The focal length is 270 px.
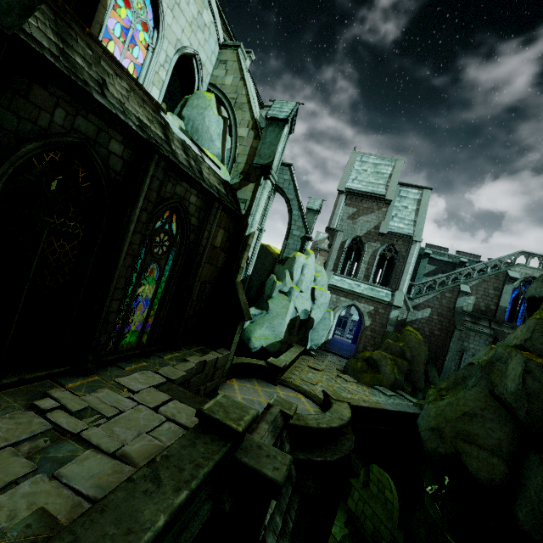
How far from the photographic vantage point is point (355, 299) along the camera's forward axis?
85.7 ft

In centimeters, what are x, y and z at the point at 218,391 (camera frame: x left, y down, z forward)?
(219, 495, 1120)

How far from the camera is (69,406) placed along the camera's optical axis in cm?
509

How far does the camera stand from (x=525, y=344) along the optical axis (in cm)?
1034

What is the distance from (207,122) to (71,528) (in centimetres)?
1358

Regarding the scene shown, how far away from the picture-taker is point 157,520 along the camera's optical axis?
287cm

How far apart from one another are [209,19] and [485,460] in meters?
21.5

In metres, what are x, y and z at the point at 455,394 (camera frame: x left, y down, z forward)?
(-8.63, 5.76, 12.75)

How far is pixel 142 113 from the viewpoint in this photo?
7.00 metres

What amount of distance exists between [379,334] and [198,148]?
22262 mm

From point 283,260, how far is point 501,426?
16.3m

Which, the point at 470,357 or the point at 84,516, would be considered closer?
the point at 84,516

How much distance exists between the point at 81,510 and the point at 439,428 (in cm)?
1301

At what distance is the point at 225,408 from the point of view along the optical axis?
514 centimetres

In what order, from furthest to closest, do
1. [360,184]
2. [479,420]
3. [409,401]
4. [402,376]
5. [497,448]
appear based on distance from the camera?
[360,184], [402,376], [409,401], [479,420], [497,448]

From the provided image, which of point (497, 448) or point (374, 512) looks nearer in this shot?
point (497, 448)

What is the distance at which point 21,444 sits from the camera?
4129 millimetres

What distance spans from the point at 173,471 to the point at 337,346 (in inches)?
1114

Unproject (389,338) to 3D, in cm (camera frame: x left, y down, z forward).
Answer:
(-1021, 586, 2359)

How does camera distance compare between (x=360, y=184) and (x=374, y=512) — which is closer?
(x=374, y=512)

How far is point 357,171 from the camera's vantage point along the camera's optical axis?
29.0 meters

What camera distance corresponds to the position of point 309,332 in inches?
920

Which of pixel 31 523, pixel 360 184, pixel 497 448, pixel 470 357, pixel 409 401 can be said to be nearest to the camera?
pixel 31 523
